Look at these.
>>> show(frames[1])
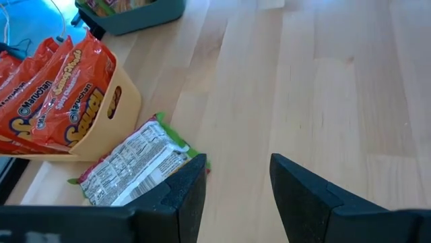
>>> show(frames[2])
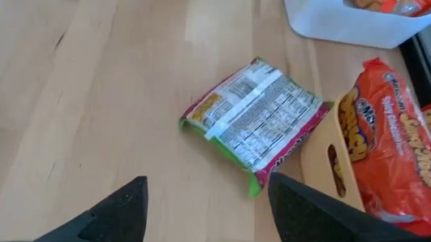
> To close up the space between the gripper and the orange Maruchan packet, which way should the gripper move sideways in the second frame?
right
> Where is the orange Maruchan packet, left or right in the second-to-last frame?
left
